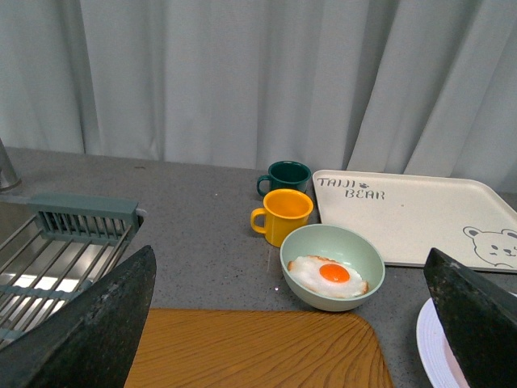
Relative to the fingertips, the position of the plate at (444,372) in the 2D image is lower.
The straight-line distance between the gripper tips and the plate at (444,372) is 327 mm.
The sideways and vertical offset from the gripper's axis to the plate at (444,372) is 180 mm right and 249 mm down.
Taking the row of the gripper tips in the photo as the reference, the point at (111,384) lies below it.
